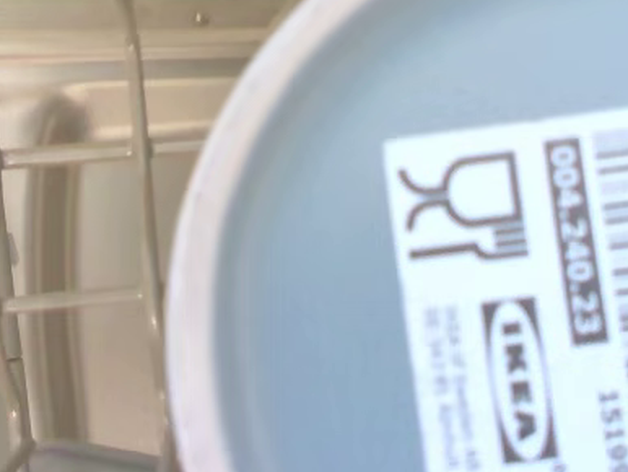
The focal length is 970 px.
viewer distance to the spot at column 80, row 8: 0.469m
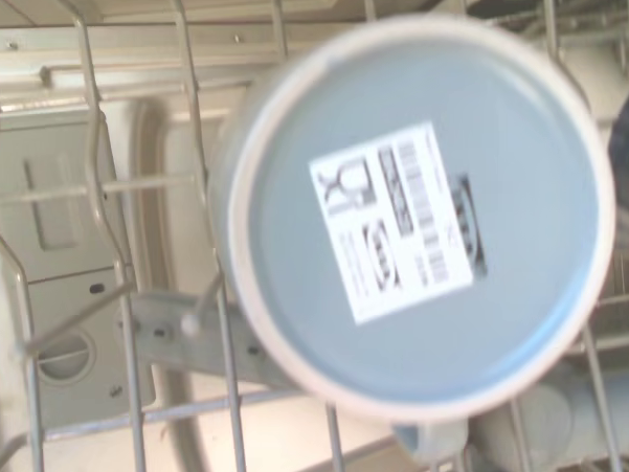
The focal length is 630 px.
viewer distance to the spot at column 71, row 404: 0.416m
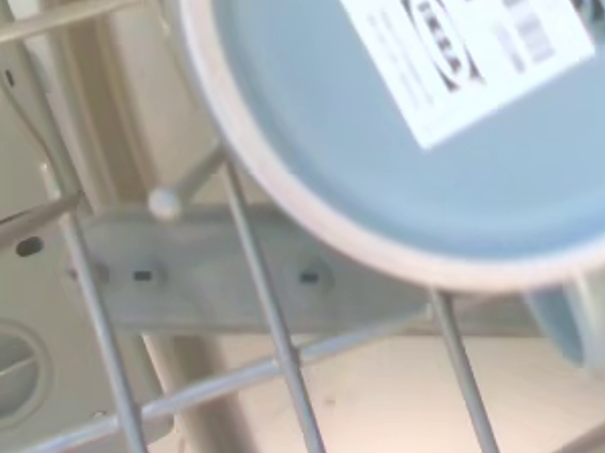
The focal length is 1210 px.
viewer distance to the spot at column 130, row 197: 0.492m
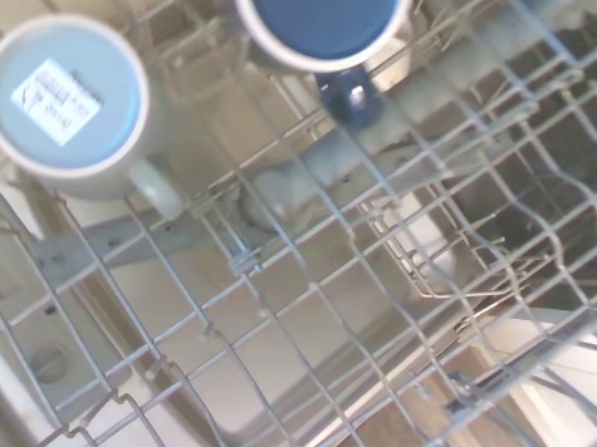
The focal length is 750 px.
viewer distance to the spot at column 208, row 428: 0.687m
